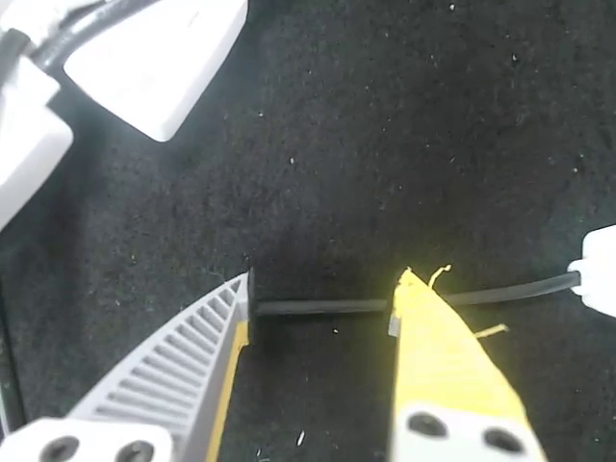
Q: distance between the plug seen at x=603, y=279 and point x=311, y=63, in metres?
About 0.122m

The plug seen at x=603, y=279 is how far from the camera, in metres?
About 0.148m

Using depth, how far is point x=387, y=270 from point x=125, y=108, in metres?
About 0.094m

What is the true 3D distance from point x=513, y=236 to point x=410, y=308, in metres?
About 0.067m

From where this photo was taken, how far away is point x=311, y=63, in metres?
About 0.148m

